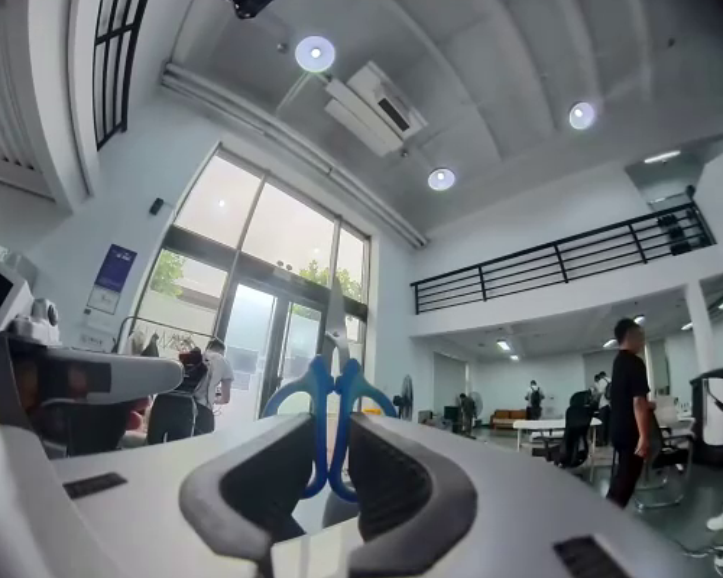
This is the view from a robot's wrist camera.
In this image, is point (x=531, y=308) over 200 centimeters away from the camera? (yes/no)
yes
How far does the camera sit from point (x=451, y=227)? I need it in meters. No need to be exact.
4.66 meters
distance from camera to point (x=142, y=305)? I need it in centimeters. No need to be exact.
161 centimeters
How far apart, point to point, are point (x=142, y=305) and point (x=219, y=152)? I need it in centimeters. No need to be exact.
253 centimeters
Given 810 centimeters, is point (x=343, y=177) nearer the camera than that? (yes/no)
yes
